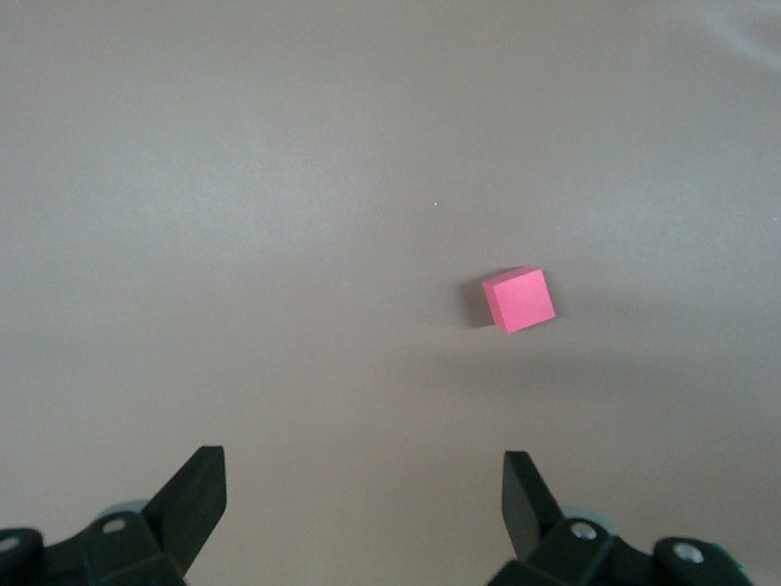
You're trying to reach the red cube at pixel (x=518, y=299). Move left or right?
A: right
B: left
Answer: A
Give me the depth of the red cube at pixel (x=518, y=299).
A: 21.3 inches
B: 13.3 inches
Answer: A
